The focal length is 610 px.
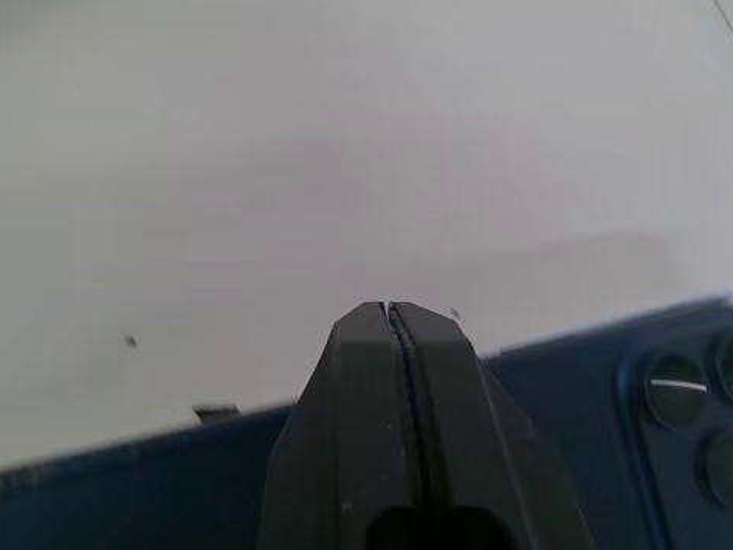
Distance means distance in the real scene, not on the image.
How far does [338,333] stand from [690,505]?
96mm

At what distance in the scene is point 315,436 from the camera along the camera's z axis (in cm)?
6.6

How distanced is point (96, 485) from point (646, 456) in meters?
0.106

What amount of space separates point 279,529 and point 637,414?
94mm

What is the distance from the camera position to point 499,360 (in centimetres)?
12.2

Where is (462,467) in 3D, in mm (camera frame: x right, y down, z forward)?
(9, 19, 61)

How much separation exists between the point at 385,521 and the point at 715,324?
0.359 feet

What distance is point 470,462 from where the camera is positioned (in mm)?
61

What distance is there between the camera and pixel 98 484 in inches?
3.58

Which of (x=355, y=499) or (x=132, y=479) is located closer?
(x=355, y=499)

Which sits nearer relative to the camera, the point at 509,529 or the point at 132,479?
the point at 509,529

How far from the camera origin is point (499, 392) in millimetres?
73

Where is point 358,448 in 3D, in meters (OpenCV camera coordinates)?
(-0.001, 0.018, 0.062)

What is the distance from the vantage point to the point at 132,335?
0.135 meters

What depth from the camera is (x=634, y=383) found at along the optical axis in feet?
0.421

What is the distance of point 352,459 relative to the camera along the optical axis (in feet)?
0.199

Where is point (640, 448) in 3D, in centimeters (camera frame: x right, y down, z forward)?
(5.6, 3.6, 12.7)

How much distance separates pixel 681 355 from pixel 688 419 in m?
0.013

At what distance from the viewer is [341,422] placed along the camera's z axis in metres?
0.064
